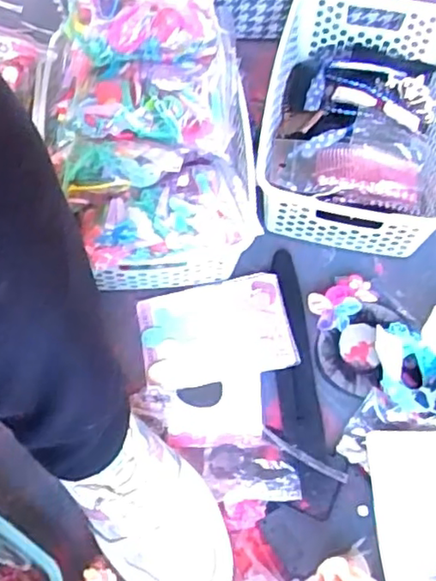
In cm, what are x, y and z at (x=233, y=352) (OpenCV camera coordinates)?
(1.4, 5.7, 59.3)

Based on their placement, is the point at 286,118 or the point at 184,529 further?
the point at 286,118

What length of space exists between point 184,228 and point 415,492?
0.291 meters

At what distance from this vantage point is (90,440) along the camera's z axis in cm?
42.4

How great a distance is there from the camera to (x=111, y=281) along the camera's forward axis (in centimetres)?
60.9

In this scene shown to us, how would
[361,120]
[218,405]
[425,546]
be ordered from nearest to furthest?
[425,546] → [218,405] → [361,120]

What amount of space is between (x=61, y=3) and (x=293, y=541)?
0.700 meters

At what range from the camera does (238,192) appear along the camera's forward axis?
552 millimetres

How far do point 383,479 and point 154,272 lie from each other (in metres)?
0.269

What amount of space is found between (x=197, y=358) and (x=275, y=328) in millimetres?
78

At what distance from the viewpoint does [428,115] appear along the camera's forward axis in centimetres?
69.0

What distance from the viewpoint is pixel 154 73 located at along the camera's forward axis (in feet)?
1.768

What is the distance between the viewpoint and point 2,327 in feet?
0.844

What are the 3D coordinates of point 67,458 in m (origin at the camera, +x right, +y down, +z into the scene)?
(-0.105, 0.116, 0.443)

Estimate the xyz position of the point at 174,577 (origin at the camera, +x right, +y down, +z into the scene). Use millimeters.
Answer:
(-32, 213, 483)

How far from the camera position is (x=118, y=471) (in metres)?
0.479

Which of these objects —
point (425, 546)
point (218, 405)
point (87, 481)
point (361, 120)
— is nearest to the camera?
point (87, 481)

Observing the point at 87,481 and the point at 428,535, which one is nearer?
the point at 87,481

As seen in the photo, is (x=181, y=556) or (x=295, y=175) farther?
(x=295, y=175)

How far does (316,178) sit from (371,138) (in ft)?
0.322

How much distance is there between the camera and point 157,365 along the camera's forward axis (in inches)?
23.41

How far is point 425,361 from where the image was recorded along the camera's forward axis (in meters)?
0.578

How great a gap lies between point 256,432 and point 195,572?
13.0 centimetres
